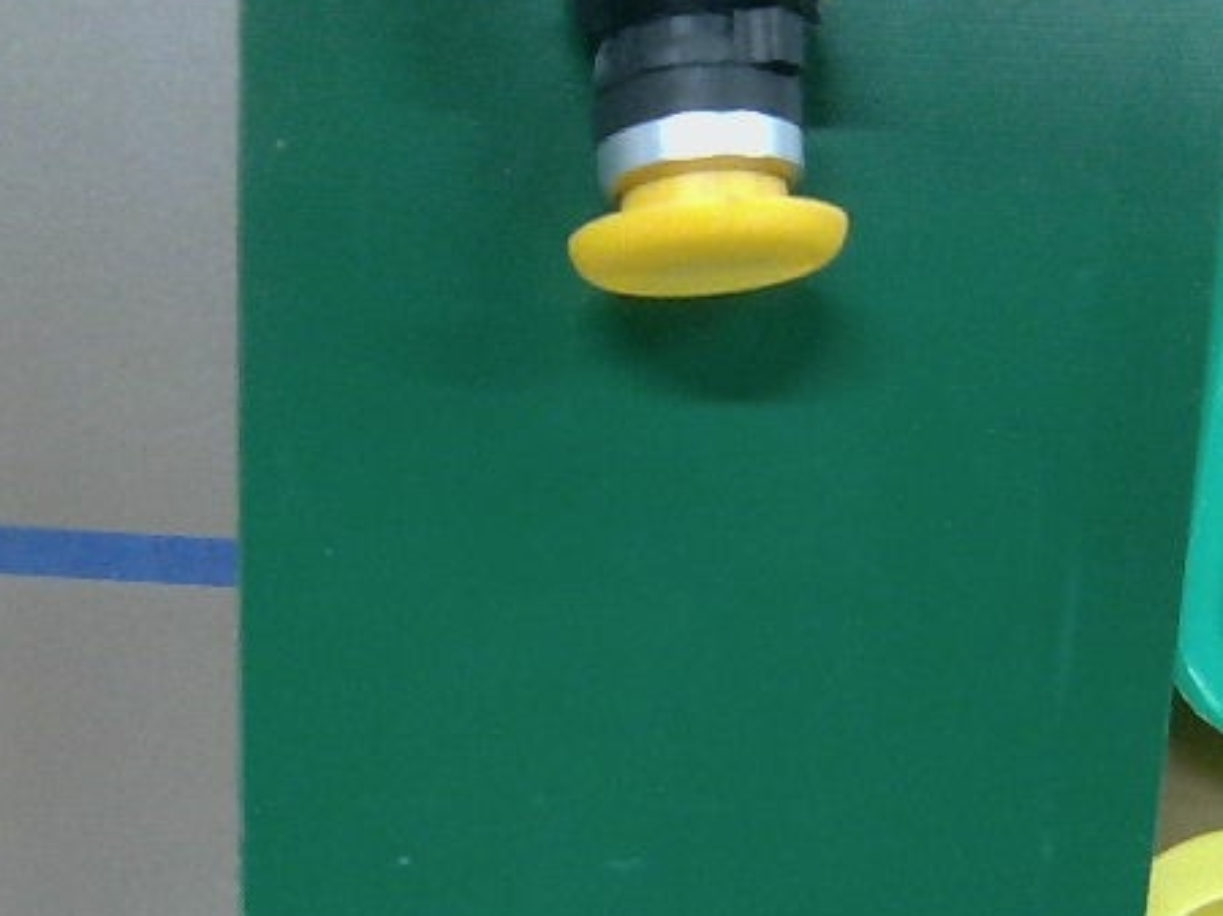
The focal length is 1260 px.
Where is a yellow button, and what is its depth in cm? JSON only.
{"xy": [691, 232], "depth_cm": 16.4}
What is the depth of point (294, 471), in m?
0.190
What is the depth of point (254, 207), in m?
0.184
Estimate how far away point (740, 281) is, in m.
0.174
